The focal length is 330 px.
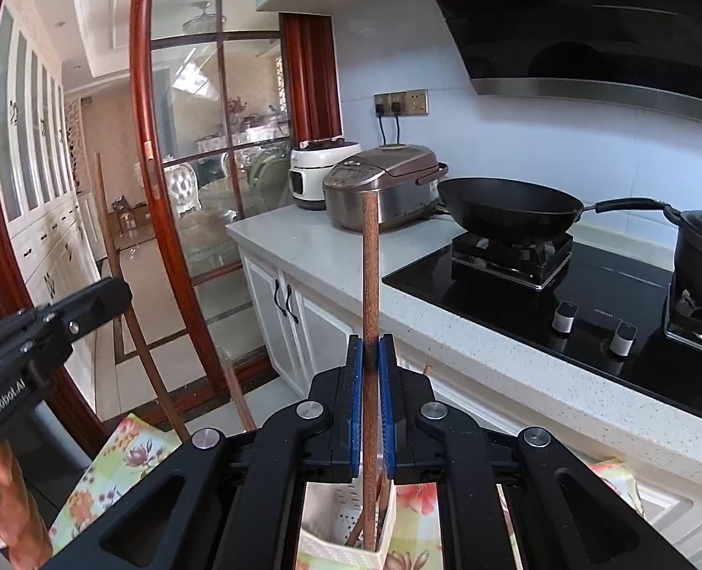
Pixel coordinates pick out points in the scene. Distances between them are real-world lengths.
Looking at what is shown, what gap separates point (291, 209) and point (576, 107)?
40.69 inches

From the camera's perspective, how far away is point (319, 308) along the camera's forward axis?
2.685 ft

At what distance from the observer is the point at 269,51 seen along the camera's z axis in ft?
3.706

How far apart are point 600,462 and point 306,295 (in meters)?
0.738

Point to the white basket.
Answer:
(379,556)

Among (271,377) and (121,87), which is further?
(121,87)

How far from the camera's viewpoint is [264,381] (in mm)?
1532

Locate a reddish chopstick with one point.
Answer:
[369, 276]

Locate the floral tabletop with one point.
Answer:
[114, 469]

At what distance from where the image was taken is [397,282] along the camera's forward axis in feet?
2.041

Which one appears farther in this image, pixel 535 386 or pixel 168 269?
pixel 168 269

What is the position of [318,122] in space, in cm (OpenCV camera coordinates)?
(-15.1, -71.8, 133.8)

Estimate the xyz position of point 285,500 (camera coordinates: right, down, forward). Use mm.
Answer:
(-13, 42, 53)

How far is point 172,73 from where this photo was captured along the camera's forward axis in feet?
3.029

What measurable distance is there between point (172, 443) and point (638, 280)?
0.919 m

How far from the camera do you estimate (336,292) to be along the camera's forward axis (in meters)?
0.649

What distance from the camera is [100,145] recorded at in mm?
3579

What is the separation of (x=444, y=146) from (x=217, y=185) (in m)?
0.890

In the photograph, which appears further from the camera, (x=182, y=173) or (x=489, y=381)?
(x=182, y=173)

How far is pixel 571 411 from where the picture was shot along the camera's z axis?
0.310 meters
